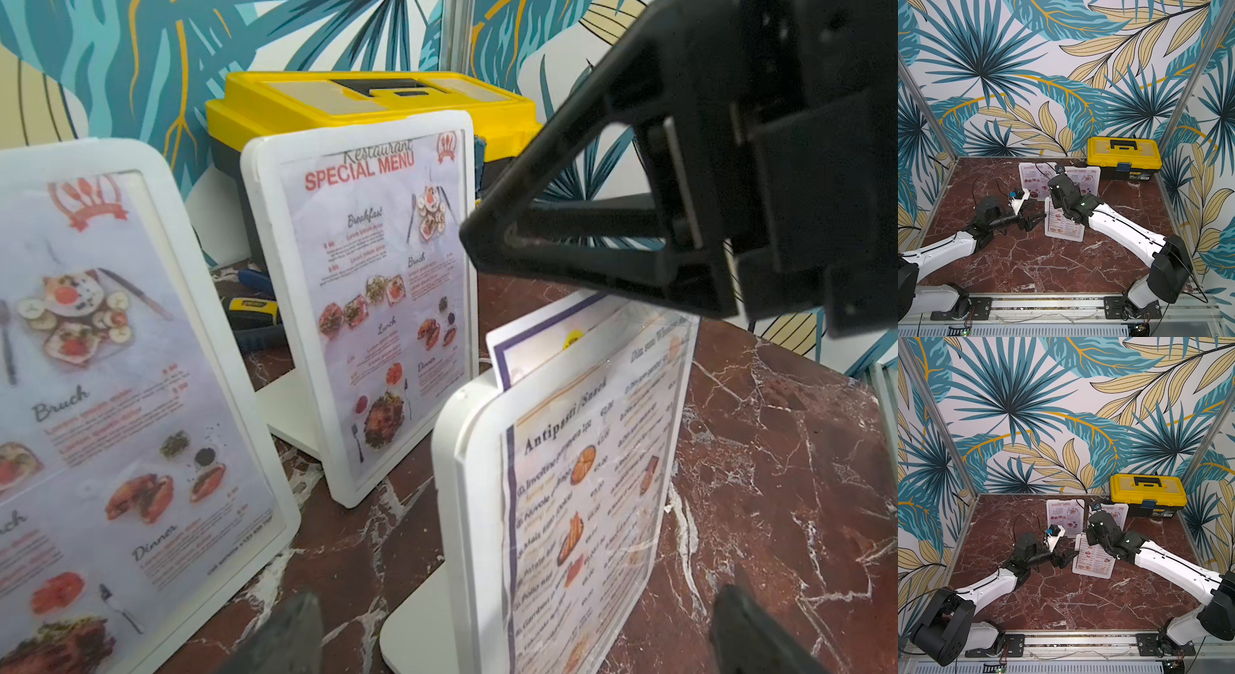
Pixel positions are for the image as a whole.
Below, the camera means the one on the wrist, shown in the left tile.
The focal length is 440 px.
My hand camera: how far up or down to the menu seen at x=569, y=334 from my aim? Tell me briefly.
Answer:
It's 3.5 centimeters up.
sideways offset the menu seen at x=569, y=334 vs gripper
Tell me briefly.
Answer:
Should be 1.6 centimeters to the right.
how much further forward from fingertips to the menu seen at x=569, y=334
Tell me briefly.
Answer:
5.4 centimeters ahead.
